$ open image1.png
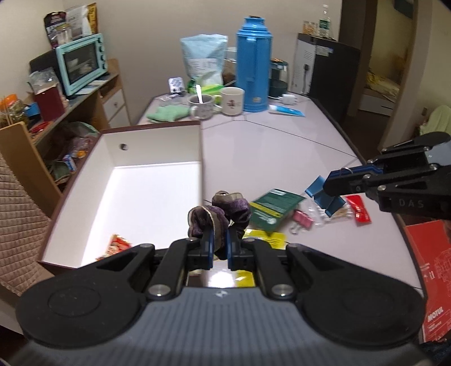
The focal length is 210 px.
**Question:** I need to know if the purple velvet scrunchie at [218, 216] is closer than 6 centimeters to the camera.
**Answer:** no

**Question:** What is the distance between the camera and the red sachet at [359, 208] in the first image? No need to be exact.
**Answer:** approximately 39 centimeters

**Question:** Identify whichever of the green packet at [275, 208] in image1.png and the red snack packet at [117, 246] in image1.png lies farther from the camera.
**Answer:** the green packet

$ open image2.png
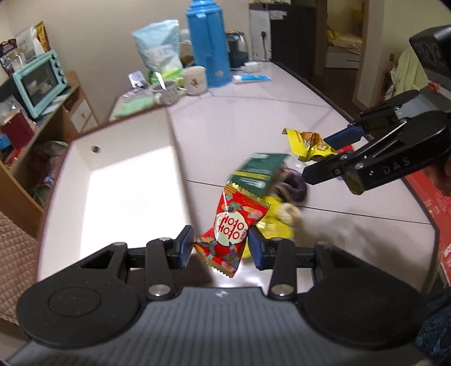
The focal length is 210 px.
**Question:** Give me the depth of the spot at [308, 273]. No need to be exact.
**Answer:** approximately 27 centimeters

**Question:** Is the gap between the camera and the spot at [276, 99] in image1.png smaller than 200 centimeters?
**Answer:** yes

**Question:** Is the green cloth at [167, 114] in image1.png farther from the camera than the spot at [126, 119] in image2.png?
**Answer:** yes

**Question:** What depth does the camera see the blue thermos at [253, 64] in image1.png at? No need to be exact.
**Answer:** approximately 61 centimeters

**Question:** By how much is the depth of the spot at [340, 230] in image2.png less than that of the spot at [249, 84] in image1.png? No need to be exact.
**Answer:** 36 centimeters

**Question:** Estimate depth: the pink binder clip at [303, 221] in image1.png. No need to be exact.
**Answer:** approximately 38 centimeters

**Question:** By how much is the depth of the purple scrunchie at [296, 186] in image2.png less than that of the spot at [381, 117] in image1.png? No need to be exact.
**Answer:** 225 centimeters

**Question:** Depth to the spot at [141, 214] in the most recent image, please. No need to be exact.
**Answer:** approximately 37 centimeters

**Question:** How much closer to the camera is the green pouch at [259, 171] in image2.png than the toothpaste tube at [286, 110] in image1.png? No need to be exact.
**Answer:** 34 centimeters

